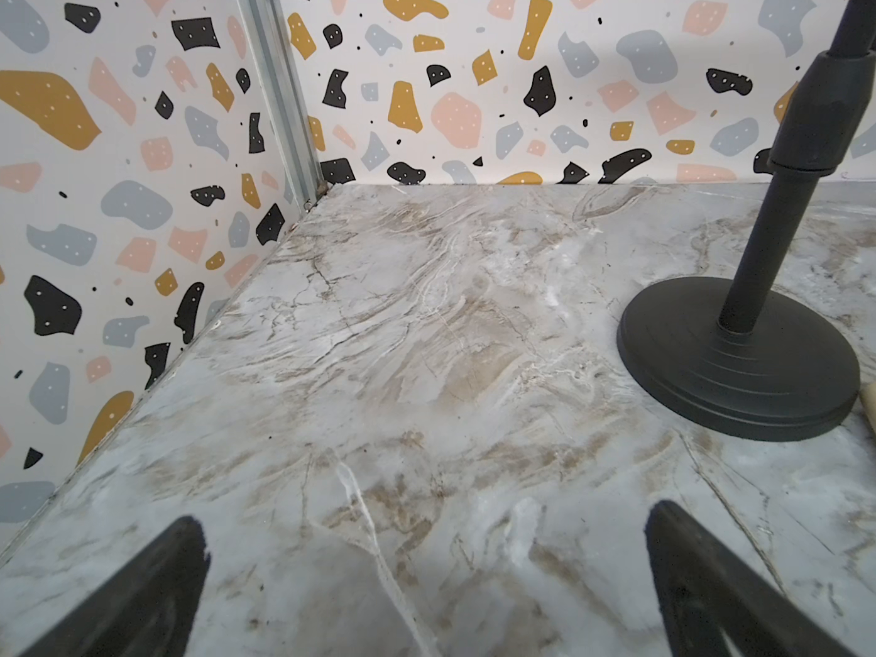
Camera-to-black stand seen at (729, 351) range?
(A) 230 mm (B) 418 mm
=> A
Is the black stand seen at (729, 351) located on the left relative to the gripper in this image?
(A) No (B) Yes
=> A
